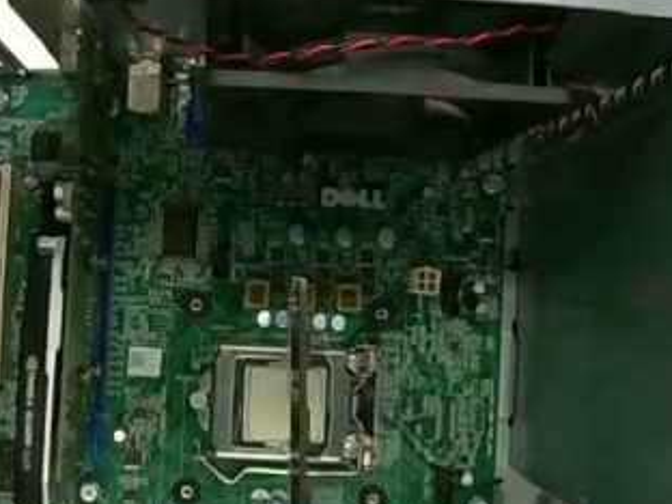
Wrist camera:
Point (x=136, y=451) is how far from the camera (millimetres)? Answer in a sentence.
Point (x=136, y=451) sits about 335 mm away.
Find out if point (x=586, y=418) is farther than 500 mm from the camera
No.
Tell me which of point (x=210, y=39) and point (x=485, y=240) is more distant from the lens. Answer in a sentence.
Point (x=485, y=240) lies farther out.
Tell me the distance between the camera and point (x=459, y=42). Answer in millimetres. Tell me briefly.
206 mm.
